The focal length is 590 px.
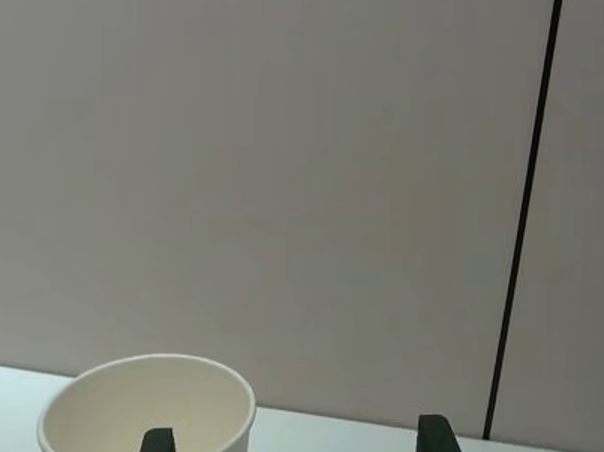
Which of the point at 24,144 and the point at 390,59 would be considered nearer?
the point at 390,59

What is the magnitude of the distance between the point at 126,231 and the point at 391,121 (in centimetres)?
19.7

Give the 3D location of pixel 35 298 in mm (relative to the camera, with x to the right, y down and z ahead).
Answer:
(-208, 57, 449)

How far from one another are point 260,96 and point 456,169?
0.12 m

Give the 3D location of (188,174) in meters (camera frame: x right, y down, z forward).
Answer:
(-0.074, -0.033, 0.385)

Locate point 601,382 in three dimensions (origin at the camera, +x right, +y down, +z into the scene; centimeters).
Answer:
(18.4, 9.6, 36.0)

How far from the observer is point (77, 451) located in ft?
0.79

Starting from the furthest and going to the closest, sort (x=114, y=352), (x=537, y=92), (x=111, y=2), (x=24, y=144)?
(x=114, y=352) > (x=24, y=144) > (x=111, y=2) > (x=537, y=92)

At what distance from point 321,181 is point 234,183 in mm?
57

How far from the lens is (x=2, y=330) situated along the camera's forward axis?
46.7cm

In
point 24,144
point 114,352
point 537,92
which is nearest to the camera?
point 537,92

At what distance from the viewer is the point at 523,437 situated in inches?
15.16

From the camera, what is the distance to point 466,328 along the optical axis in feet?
1.21

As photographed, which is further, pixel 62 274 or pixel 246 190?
pixel 62 274

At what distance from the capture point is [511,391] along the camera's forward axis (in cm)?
37.6

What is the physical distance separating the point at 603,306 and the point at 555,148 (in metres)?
0.10

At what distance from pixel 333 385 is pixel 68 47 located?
286mm

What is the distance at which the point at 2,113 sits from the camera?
0.41 metres

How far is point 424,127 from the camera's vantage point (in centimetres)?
33.9

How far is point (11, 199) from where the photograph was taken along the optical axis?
1.395 ft

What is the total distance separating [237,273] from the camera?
399 millimetres

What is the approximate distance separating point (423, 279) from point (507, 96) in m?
0.12

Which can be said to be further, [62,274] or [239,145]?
[62,274]
